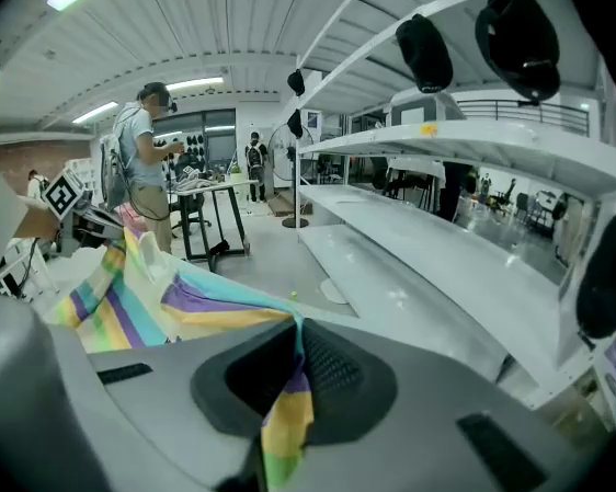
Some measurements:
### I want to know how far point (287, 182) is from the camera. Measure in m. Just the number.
4.27

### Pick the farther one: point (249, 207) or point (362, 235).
point (249, 207)

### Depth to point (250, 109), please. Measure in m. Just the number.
3.26

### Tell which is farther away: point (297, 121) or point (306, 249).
point (306, 249)

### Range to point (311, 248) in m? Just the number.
1.47

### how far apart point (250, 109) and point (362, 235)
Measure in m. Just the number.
4.16

